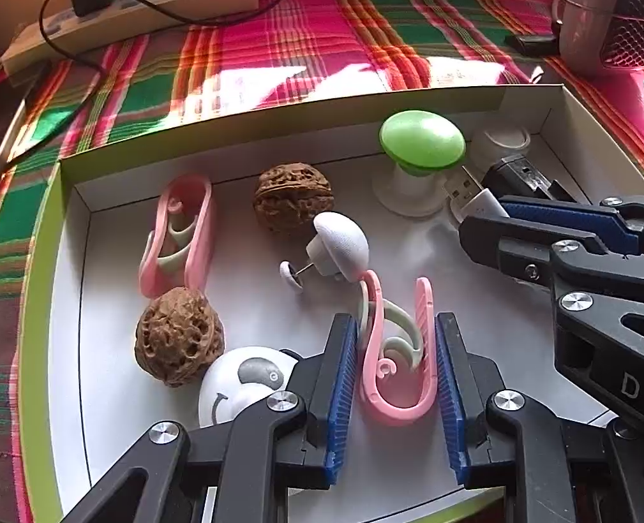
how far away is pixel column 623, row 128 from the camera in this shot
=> Roughly 0.197 m
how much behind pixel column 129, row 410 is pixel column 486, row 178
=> Roughly 0.031 m
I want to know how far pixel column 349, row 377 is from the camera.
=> Roughly 0.102 m
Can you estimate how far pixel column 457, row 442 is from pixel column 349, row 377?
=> Roughly 0.037 m
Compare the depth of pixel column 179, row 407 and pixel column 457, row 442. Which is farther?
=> Pixel column 179, row 407
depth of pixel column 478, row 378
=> Roughly 0.086 m
